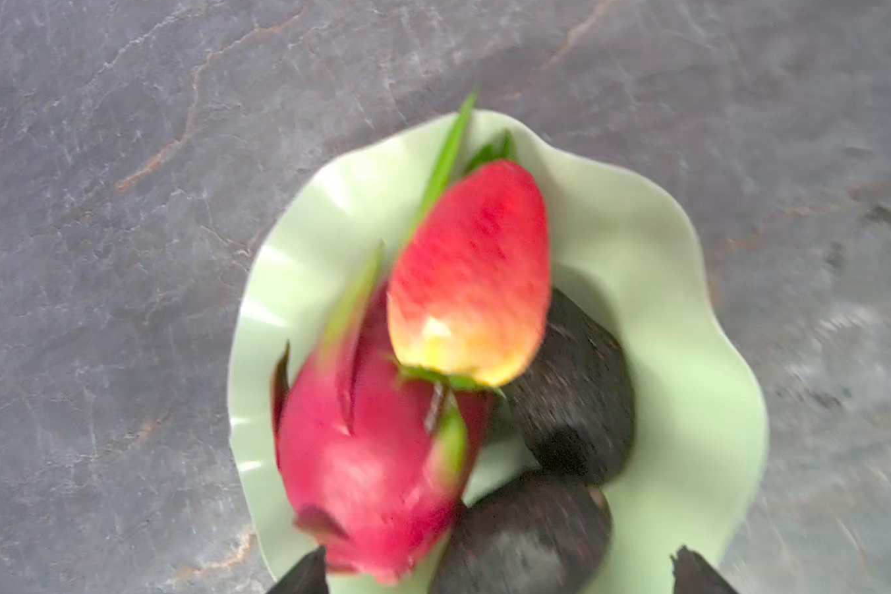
(1) After turning the image 90 degrees counterclockwise, is the glossy dragon fruit seen at (376, 436) below or above the avocado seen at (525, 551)?
A) below
B) above
Solution: A
(2) If the aim is to nudge the glossy dragon fruit seen at (376, 436) so it ends up further from the avocado, should the gripper contact the glossy dragon fruit seen at (376, 436) on its left or right side from the camera's perspective?
A) right
B) left
Solution: A
(3) With y measured downward from the top of the image, whose center has the lower y number, the glossy dragon fruit seen at (376, 436) or the avocado?
A) the glossy dragon fruit
B) the avocado
Solution: A
(4) What sign is the pale green fruit bowl seen at (622, 235)'s horizontal offset from centre if leftward counts as positive, negative or positive?
A) positive
B) negative
Solution: B
